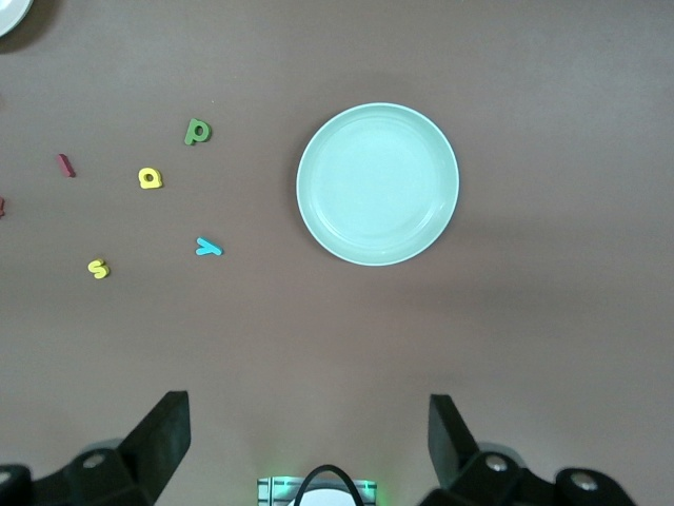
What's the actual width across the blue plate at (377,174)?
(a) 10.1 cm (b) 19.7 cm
b
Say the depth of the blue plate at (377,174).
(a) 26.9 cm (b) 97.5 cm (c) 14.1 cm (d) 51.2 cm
d
